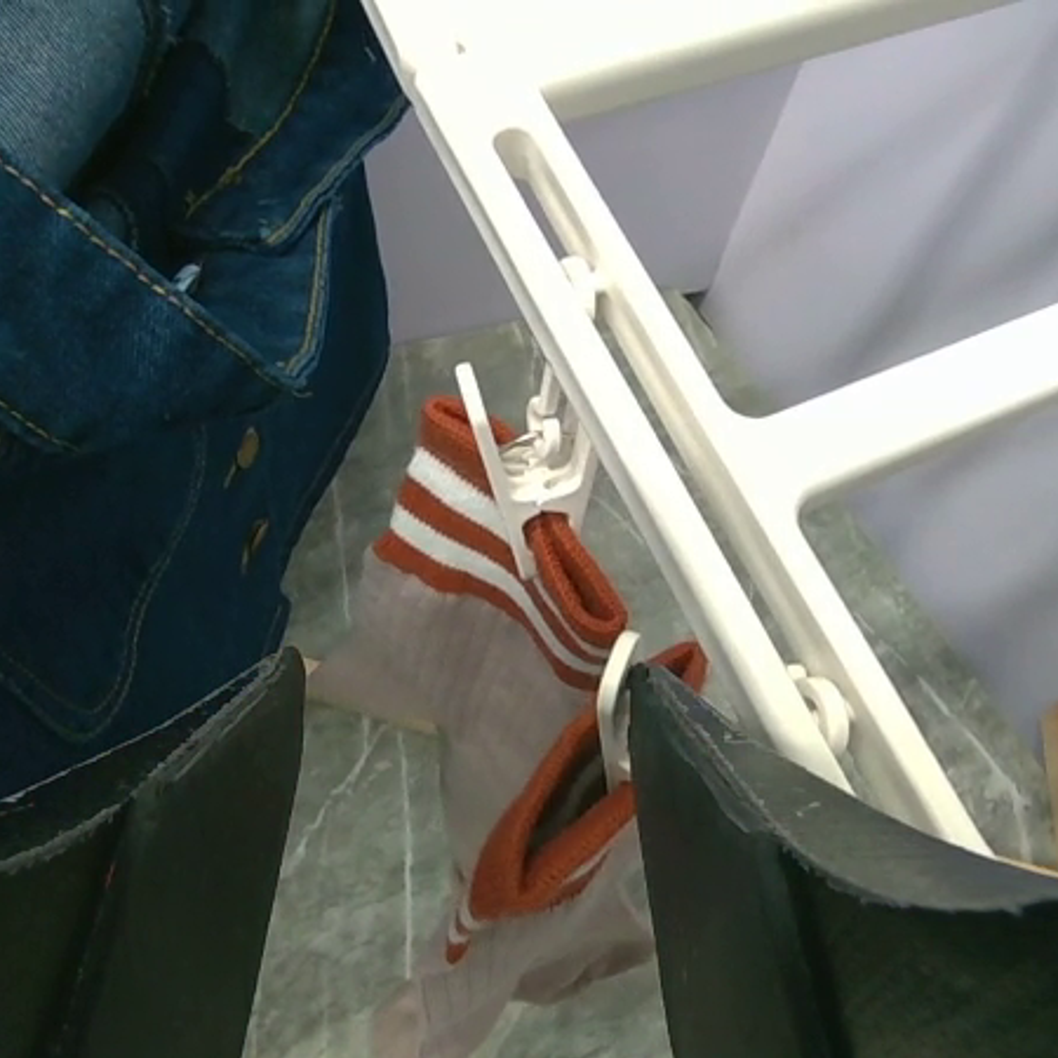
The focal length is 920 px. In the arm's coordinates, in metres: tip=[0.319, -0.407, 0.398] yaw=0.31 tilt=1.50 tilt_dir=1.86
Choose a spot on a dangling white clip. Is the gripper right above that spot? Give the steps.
Dangling white clip: at (539, 471)
Spot straight below the gripper: (344, 1041)
Offset right in the image ≈ 0.011 m
Offset up in the image ≈ 0.041 m
Image right, in the arm's axes = (cos(yaw), sin(yaw)) = (cos(0.31), sin(0.31)) = (0.952, 0.305)
Image up, in the arm's axes = (-sin(yaw), cos(yaw)) = (-0.305, 0.952)
Move = offset right · image right + offset up · image up = 0.011 · (0.952, 0.305) + 0.041 · (-0.305, 0.952) = (-0.002, 0.042) m
Goal = tip + move = (0.319, -0.407) + (-0.002, 0.042) = (0.317, -0.365) m
Length of the move = √((-0.002)² + 0.042²) = 0.042 m
Lined up (within 0.02 m)? 0.042 ≥ 0.02, so no
